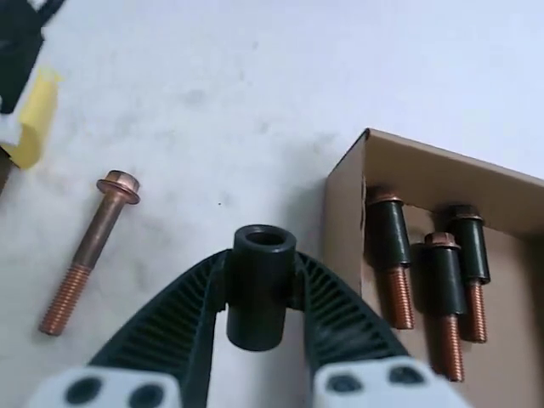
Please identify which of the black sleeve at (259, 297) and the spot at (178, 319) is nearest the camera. spot at (178, 319)
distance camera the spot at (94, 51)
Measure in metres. 0.223
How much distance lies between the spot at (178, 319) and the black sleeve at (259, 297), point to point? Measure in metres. 0.031
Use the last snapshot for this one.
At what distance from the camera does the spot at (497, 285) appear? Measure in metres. 0.227
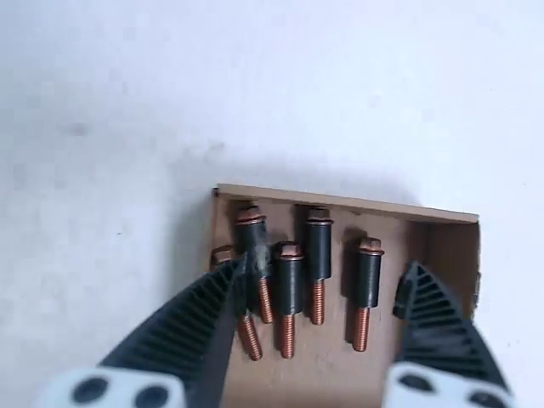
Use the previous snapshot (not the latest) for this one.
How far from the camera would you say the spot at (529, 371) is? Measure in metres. 0.210
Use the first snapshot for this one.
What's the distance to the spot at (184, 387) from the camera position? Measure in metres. 0.076
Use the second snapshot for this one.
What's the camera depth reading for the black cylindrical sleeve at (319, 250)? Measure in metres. 0.236
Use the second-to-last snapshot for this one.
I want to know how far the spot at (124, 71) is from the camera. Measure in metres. 0.223
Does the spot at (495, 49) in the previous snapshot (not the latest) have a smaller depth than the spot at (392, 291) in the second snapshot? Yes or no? no
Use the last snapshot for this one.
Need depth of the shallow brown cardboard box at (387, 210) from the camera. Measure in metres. 0.209
